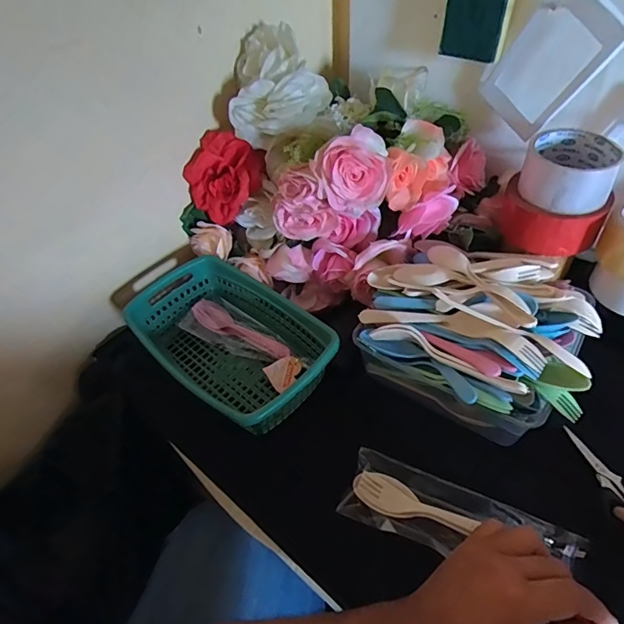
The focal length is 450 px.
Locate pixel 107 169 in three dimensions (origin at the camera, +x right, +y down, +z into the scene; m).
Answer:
(-0.243, -0.169, 0.531)

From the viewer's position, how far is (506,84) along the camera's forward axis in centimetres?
52.7

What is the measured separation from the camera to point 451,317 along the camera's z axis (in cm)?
45.5

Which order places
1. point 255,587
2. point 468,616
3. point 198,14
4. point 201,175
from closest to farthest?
point 468,616, point 255,587, point 198,14, point 201,175

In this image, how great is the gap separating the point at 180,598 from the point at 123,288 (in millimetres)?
359

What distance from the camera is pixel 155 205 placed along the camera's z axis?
0.689 m

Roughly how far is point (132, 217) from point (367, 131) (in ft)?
1.252

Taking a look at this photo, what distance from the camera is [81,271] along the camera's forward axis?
0.644 meters

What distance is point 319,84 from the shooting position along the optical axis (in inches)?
20.38

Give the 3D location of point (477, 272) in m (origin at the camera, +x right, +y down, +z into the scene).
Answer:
(0.176, -0.042, 0.475)

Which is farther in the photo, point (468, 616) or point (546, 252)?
point (546, 252)

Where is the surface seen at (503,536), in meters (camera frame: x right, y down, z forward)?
(0.147, 0.173, 0.343)

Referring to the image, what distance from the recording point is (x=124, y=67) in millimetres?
427

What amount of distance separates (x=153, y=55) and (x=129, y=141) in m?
0.107

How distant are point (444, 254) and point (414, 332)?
0.349 feet

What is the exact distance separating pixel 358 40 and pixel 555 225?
391mm

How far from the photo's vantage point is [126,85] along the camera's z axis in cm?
44.6

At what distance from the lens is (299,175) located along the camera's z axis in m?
0.471

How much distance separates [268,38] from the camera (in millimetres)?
514

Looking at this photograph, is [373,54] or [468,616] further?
[373,54]

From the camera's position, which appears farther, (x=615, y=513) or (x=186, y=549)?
(x=186, y=549)

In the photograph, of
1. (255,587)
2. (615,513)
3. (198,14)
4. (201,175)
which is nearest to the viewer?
(615,513)

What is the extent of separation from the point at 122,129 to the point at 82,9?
7.87 inches
